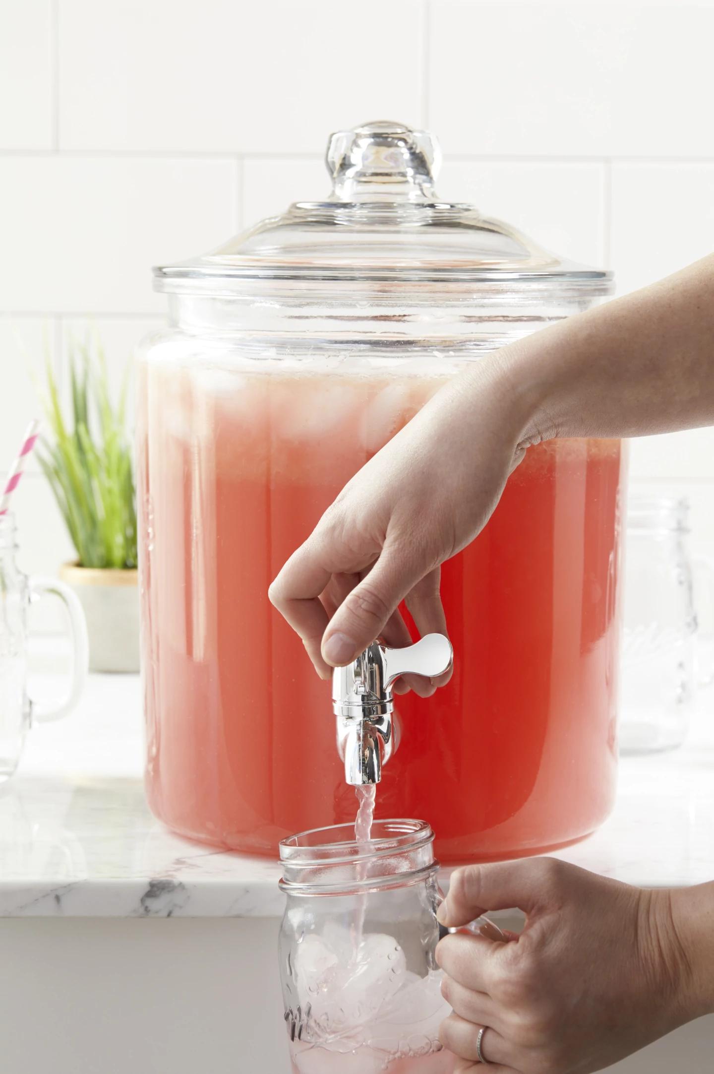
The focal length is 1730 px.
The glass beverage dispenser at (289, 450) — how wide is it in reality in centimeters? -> 22
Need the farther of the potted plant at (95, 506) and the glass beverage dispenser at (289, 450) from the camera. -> potted plant
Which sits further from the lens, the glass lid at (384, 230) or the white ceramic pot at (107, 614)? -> white ceramic pot
